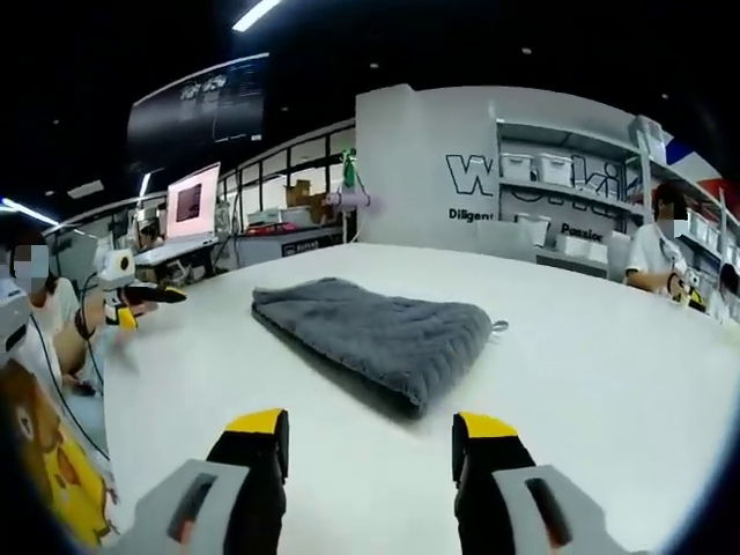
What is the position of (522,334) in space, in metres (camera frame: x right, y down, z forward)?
(0.237, 0.058, 0.329)

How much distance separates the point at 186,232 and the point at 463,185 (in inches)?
101.12

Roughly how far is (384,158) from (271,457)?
3052mm

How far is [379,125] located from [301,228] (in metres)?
1.609

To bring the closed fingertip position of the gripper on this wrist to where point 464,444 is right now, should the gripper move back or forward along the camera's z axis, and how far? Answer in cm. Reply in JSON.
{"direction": "back", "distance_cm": 5.1}

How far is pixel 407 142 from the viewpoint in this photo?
7.879ft

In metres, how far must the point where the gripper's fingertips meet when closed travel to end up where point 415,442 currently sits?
0.083

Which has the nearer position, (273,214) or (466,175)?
(466,175)

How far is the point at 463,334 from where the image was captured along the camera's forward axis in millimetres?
247

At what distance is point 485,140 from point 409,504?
9.581 feet

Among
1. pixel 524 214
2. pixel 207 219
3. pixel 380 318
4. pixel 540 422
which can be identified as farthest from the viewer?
pixel 524 214

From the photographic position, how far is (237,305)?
47.0cm

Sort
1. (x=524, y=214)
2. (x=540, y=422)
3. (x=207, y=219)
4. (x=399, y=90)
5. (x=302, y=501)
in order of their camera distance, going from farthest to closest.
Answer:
1. (x=399, y=90)
2. (x=524, y=214)
3. (x=207, y=219)
4. (x=540, y=422)
5. (x=302, y=501)

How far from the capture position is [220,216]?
3.736 meters

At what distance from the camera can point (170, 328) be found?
1.174 ft

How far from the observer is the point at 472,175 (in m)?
2.244

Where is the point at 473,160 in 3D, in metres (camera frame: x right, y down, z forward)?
(1.109, -1.502, 2.175)

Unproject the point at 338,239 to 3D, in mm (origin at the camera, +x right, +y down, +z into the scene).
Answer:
(-407, -711, 2903)

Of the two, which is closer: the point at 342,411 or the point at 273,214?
the point at 342,411

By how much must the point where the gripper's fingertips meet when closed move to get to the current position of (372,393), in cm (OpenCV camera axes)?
(-1.0, 4.3, 10.9)

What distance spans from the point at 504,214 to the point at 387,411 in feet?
8.526

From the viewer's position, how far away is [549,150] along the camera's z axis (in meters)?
1.655

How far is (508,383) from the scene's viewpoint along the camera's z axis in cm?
23.1

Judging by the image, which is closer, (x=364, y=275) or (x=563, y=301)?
(x=563, y=301)

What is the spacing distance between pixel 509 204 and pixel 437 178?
33.33 inches

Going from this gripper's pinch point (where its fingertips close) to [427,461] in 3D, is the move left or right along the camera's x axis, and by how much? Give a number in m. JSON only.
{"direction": "right", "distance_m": 0.032}

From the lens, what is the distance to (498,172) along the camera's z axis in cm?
165.5
